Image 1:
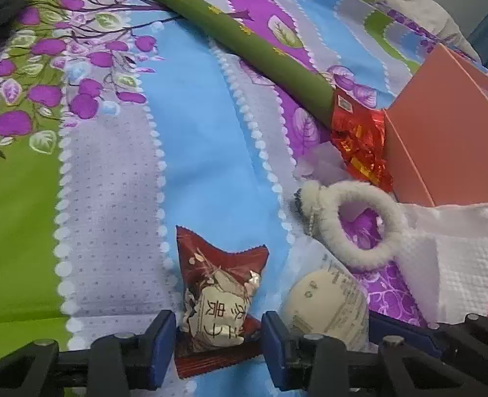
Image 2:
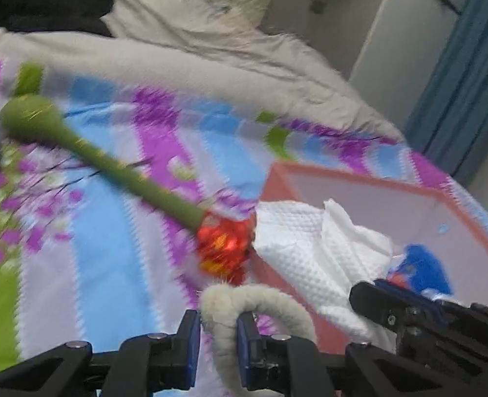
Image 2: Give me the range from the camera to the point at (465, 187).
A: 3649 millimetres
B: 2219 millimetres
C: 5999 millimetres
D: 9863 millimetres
B
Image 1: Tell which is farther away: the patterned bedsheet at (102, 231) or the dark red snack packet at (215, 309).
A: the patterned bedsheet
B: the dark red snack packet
A
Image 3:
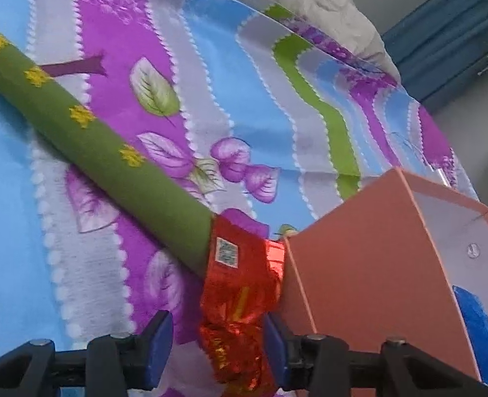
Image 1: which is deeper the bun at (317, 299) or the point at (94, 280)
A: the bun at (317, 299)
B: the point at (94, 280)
A
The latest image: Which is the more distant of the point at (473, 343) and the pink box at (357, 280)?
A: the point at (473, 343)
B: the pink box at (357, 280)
A
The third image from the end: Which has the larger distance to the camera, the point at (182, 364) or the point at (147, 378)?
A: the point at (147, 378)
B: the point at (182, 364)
B
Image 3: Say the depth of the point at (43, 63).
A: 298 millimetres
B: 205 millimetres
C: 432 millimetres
B
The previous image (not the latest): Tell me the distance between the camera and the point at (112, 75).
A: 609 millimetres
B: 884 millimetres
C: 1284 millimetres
A
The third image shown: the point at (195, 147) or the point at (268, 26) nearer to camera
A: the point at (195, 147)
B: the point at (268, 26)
A
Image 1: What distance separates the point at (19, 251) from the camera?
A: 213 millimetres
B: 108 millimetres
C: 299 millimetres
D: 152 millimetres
D
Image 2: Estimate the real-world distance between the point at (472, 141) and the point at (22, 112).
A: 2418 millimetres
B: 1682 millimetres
A
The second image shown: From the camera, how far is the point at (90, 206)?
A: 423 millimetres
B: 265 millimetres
A
